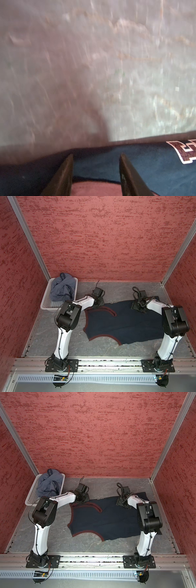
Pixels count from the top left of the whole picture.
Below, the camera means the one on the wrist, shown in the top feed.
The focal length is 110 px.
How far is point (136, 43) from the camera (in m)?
0.116
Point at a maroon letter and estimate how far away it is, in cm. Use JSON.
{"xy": [195, 150], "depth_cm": 13.1}
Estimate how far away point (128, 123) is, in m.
0.116
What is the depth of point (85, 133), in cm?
10.2
